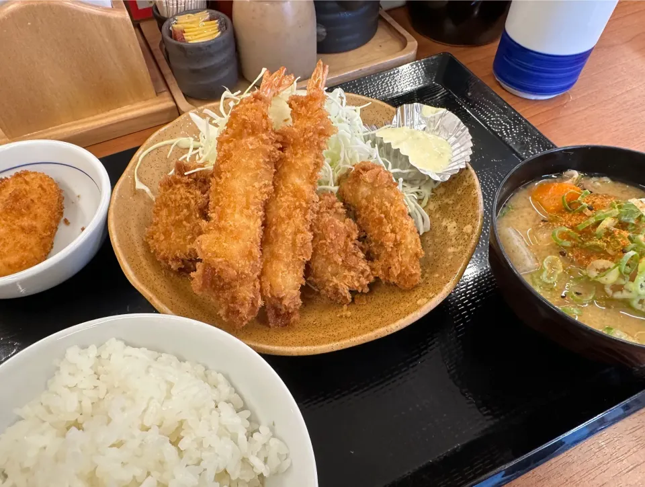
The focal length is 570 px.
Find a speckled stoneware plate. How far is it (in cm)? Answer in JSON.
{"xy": [314, 312], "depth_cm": 33.9}
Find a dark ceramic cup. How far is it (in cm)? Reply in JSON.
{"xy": [203, 60], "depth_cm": 45.9}
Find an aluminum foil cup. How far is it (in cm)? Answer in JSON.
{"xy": [434, 127], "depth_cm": 40.9}
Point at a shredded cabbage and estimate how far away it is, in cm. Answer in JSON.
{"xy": [336, 148], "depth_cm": 39.6}
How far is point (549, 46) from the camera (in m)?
0.467
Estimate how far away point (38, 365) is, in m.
0.270
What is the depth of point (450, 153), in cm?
38.9
